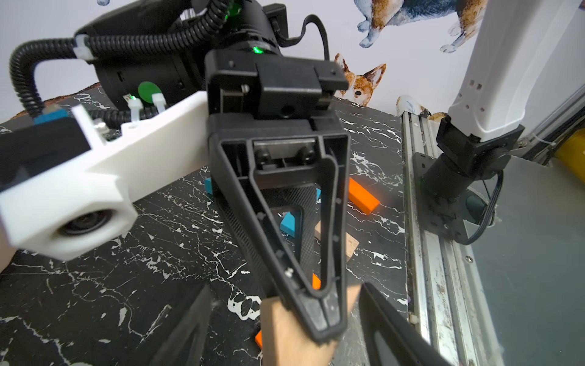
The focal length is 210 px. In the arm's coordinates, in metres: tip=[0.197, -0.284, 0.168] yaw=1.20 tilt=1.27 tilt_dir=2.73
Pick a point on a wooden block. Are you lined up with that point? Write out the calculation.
Wooden block: pixel (289, 347)
Spot straight below the gripper: (286, 293)
Gap right in the picture: about -0.001 m
Gap up in the picture: about -0.021 m
Picture right, in the arm's axes = (cos(yaw), sin(yaw)) = (cos(1.20), sin(1.20)) = (0.362, 0.932)
Picture up, in the arm's axes = (-sin(yaw), cos(yaw)) = (-0.932, 0.362)
Move = gap right * picture right + gap up * picture up = -0.001 * (0.362, 0.932) + (-0.021) * (-0.932, 0.362) = (0.019, -0.009) m
Target = tip + move = (0.197, -0.284) + (0.019, -0.009) = (0.216, -0.293) m
Distance to move = sqrt(0.019^2 + (-0.009)^2) = 0.021 m
Lined up (within 0.02 m)? 0.021 >= 0.02, so no
